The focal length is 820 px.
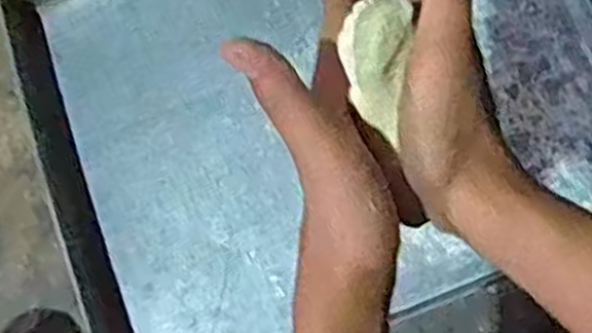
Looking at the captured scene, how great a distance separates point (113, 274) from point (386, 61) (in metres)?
0.50

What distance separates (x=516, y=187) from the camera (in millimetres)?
357

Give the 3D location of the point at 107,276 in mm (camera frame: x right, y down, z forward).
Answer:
(-165, 98, 789)

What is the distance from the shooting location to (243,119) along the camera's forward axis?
2.612ft

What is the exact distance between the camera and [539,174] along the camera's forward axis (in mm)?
744

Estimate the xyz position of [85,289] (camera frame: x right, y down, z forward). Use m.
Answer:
(-0.182, 0.107, 0.780)

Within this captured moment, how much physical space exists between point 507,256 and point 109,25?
0.57m

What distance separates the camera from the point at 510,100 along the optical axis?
0.76m

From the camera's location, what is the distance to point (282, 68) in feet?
1.07

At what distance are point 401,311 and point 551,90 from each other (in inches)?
9.92

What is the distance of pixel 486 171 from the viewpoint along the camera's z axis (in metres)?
0.35

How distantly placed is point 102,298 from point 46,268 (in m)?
0.06

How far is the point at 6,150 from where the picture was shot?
0.83 meters

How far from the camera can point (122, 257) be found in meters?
0.79

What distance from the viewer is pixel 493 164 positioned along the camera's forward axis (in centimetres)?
35.7

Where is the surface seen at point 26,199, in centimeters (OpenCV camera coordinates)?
(-24.4, 2.9, 81.4)

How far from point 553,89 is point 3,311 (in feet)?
1.77
